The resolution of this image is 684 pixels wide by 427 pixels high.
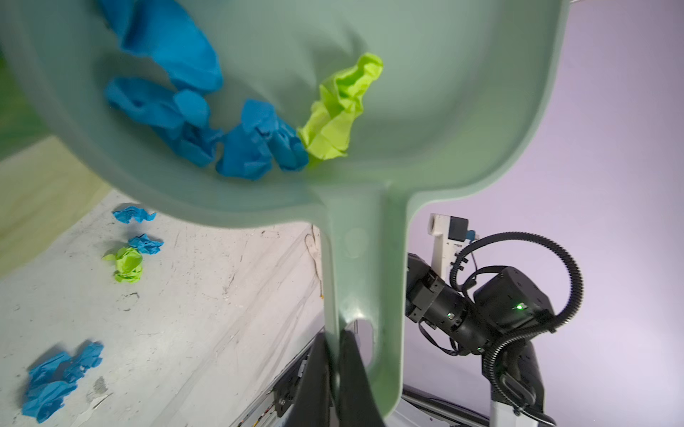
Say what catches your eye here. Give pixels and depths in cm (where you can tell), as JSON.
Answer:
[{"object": "scraps", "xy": [259, 141]}, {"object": "dustpan", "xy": [462, 111], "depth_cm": 9.8}]

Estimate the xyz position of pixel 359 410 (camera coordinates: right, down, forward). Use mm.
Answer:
(6, 47, 60)

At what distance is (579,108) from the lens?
508mm

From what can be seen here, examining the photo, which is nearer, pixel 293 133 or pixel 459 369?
pixel 293 133

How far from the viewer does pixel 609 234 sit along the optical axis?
0.524m

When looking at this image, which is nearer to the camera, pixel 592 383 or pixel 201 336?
pixel 201 336

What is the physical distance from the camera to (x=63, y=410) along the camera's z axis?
0.801 ft

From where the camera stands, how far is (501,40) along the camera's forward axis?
89 millimetres

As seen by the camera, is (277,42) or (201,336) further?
(201,336)

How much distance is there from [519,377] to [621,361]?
1.642ft

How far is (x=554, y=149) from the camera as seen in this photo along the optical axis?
54.0 cm

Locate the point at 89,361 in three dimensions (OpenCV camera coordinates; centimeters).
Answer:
(-26.0, 15.0, 25.3)

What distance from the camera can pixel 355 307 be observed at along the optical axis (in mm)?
86

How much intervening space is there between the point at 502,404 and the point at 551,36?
0.402m

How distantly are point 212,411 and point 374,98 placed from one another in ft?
1.641

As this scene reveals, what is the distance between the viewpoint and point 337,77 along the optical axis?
7.9 centimetres

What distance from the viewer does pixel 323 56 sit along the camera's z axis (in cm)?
8.0

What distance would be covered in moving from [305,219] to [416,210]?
34mm
